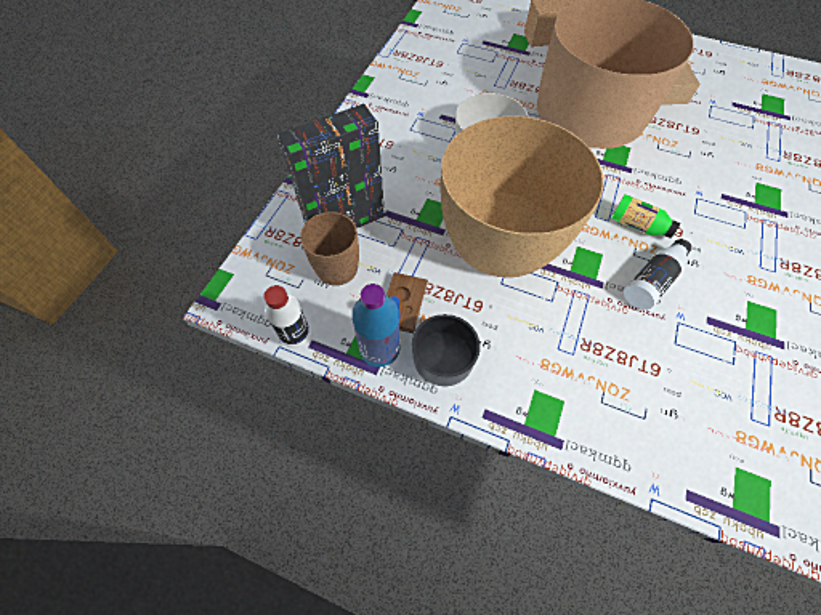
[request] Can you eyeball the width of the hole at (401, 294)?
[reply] 29mm
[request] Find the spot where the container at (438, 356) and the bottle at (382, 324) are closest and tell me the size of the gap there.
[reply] 19mm
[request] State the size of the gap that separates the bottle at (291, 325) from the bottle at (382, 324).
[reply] 81mm
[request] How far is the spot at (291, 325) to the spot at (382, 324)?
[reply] 147mm
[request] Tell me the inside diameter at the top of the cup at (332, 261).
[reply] 82mm
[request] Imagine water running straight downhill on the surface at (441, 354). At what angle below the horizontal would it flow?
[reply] 0 deg
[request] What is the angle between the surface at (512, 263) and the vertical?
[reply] 11 deg
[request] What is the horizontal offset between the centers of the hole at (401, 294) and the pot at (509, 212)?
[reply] 224mm
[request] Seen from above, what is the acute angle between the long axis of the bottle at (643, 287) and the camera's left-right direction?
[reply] 46 deg
